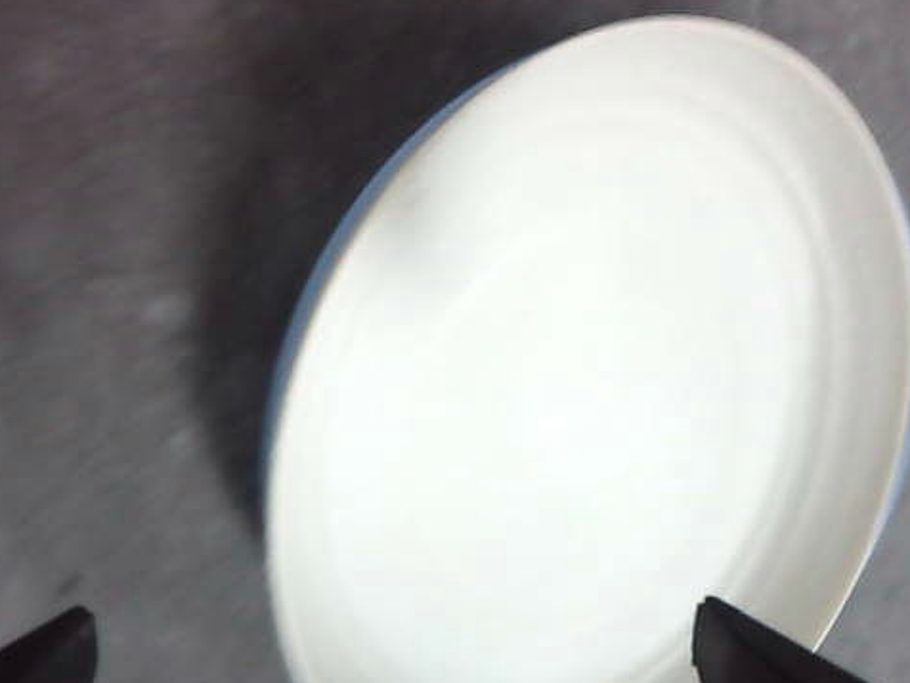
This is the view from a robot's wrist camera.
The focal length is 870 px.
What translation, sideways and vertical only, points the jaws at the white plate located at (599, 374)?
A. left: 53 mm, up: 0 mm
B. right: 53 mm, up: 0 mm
B
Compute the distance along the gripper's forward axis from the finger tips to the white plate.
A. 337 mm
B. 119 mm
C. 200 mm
B
